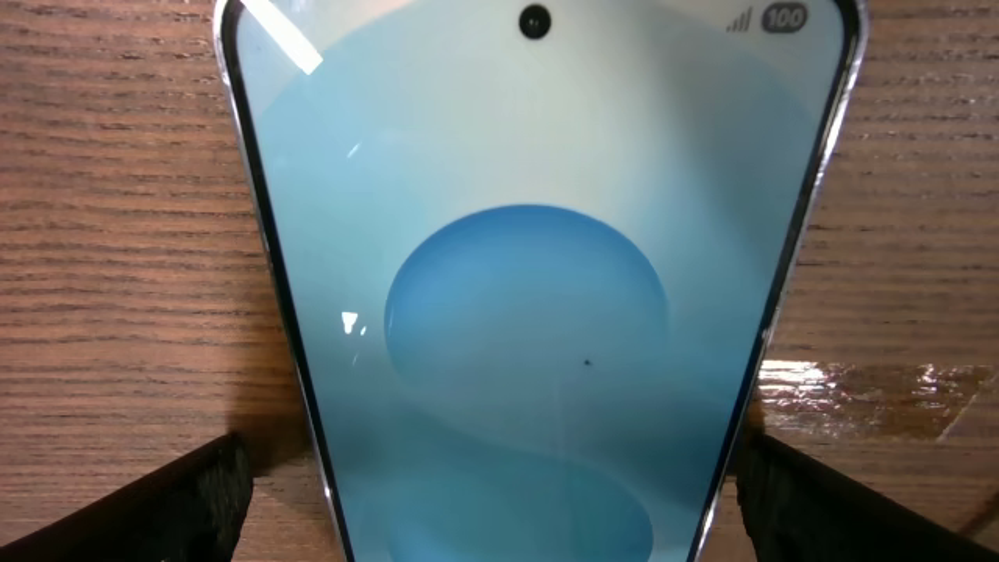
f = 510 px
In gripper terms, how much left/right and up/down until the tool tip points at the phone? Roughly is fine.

right by 0.01 m, up by 0.06 m

